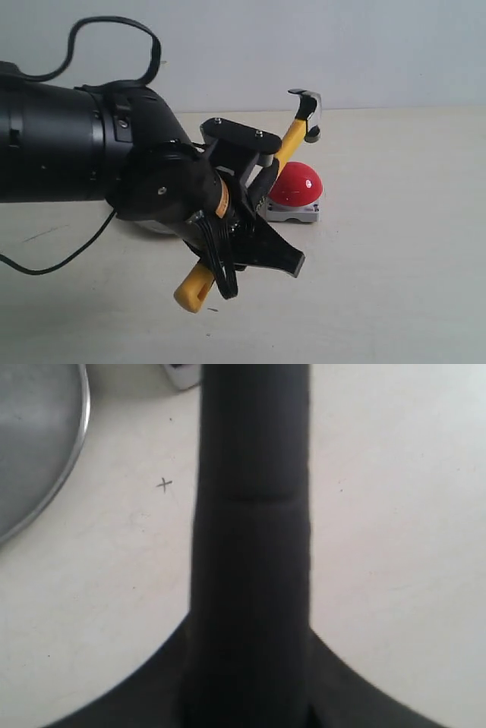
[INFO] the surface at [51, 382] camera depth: 23.7 centimetres
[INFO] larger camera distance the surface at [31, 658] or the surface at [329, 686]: the surface at [31, 658]
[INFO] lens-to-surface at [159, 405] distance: 24.0 centimetres
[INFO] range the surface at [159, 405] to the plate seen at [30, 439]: 8.2 centimetres
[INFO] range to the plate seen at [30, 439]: 23.3 centimetres
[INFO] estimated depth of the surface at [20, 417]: 23.5 centimetres
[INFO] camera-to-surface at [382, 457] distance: 23.7 centimetres
